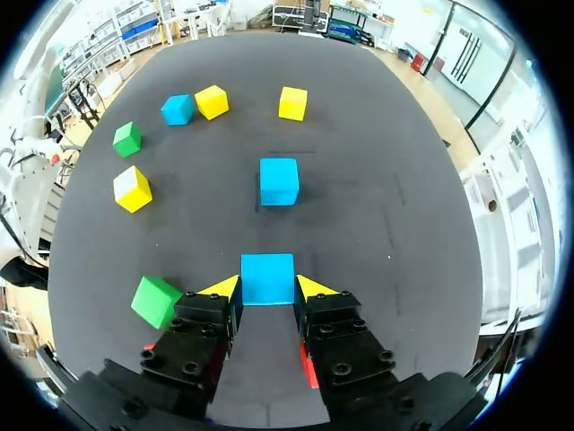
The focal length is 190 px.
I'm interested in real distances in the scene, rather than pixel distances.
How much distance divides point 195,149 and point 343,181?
0.17m

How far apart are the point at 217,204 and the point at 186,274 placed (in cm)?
6.9

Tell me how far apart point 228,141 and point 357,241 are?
0.557ft

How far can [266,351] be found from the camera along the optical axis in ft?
0.40

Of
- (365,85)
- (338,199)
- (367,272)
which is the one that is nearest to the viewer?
(367,272)

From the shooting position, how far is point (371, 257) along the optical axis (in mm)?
156

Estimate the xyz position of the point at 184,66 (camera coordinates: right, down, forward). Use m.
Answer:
(-0.190, -0.299, 0.281)

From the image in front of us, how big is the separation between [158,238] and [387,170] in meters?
0.26

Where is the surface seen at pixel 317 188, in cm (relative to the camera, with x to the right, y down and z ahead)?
(4.2, -2.0, 18.0)

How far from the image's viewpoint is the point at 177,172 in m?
0.18

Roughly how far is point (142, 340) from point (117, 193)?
14.3 cm

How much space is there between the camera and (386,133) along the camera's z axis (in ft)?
0.73

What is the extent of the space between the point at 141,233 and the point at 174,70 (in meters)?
0.35

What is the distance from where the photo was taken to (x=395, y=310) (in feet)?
0.45

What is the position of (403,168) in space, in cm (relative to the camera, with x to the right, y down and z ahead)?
(16.5, -5.2, 19.9)

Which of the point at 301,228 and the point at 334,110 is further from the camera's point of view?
the point at 334,110

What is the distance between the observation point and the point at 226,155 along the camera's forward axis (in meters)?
0.19

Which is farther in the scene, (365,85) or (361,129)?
(365,85)

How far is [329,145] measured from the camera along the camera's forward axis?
202 millimetres

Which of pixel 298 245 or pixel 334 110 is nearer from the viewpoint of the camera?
pixel 298 245

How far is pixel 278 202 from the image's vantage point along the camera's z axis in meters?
0.16

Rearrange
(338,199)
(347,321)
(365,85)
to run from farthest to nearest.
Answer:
1. (365,85)
2. (338,199)
3. (347,321)

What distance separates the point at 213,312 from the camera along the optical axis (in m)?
0.06
